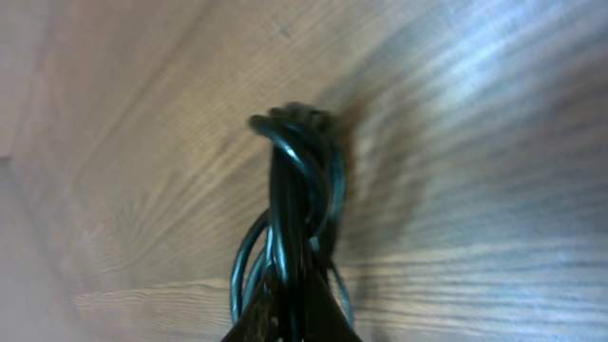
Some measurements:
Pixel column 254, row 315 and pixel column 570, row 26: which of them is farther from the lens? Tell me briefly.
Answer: Pixel column 570, row 26 is further.
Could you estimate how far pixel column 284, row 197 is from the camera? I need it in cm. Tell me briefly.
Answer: Roughly 9.6 centimetres from the viewpoint.
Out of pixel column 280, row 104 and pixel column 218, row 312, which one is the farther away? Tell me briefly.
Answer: Pixel column 218, row 312 lies farther out.
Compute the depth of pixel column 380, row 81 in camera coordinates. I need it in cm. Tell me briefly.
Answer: I'd say 16.9 centimetres.
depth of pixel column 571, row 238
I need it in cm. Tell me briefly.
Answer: Looks like 13.8 centimetres.
